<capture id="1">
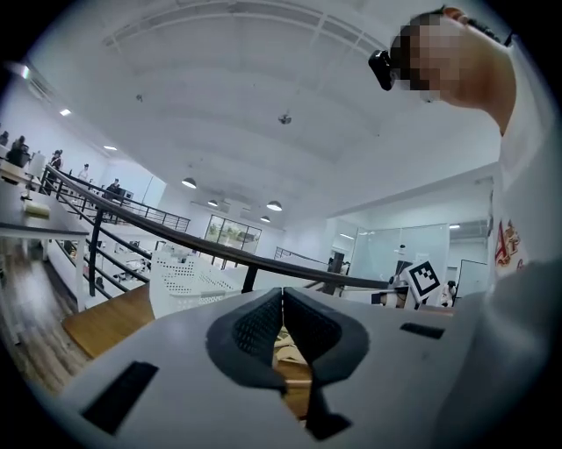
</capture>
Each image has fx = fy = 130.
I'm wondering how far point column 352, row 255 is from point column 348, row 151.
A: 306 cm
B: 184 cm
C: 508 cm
A
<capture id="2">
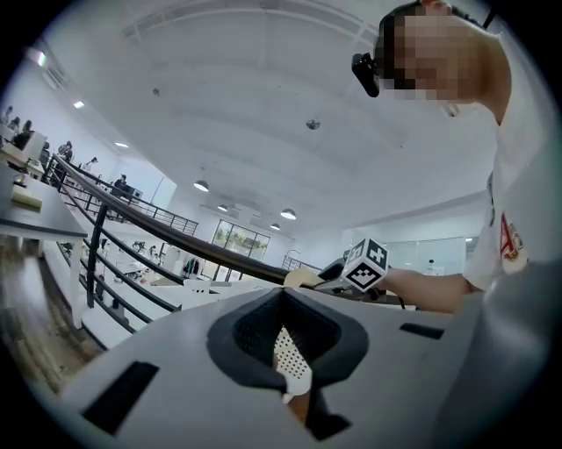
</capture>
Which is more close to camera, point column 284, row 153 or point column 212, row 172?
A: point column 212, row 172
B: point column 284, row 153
B
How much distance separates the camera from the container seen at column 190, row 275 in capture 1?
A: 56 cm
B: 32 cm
A
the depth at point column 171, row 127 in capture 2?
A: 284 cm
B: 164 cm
A
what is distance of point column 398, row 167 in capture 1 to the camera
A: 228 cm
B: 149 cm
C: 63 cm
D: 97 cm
B
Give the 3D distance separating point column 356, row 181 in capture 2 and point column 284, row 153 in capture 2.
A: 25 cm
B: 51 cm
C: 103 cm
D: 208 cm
D
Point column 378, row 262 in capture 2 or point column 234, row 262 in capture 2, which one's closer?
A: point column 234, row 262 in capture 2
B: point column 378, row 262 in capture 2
B
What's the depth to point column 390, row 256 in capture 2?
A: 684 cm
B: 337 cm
B
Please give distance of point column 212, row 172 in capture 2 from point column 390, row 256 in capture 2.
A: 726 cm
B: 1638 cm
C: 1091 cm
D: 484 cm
A
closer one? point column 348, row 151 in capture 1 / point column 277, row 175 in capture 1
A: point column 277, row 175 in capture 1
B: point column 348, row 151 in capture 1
B
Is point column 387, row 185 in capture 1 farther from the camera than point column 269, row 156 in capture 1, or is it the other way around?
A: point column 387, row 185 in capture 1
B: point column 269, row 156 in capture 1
B
